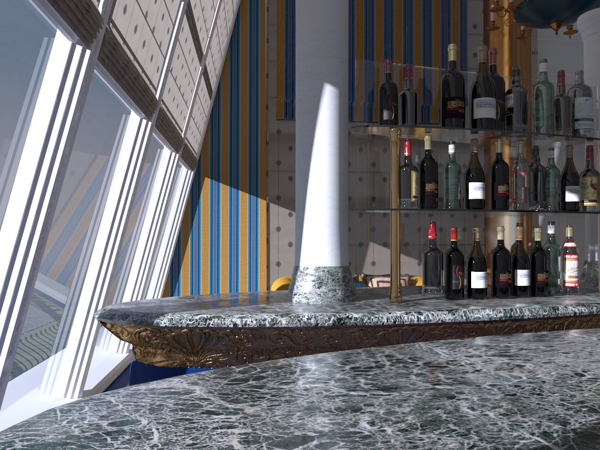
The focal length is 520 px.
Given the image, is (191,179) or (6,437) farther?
(191,179)

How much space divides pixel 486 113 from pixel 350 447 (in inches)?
57.4

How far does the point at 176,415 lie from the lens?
61 centimetres

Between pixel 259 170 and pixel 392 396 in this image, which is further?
pixel 259 170

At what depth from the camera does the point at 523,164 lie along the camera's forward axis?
177 cm

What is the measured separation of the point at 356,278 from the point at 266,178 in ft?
18.1

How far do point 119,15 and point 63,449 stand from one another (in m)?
2.70

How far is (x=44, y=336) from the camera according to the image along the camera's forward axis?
71.8ft

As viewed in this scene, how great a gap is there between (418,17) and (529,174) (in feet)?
15.6

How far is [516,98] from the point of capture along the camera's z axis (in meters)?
3.30

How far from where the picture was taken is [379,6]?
712 centimetres

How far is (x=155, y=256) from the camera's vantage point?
81.7 feet

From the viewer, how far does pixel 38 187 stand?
2.37 metres

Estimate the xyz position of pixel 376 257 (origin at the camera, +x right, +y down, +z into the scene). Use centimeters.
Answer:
(22, 9, 177)

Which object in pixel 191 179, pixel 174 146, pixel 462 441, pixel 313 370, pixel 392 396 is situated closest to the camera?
pixel 462 441

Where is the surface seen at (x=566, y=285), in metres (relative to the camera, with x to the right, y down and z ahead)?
(0.93, 0.20, 1.89)

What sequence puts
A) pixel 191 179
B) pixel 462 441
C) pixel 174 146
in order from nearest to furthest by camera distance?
1. pixel 462 441
2. pixel 174 146
3. pixel 191 179

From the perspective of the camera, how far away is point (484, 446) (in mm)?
514

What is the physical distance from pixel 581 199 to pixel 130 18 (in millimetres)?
2485

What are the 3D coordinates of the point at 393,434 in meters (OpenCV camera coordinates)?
(0.09, 0.21, 0.55)

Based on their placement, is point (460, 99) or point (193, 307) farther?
point (460, 99)

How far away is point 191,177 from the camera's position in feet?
22.4

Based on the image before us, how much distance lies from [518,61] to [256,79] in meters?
3.31
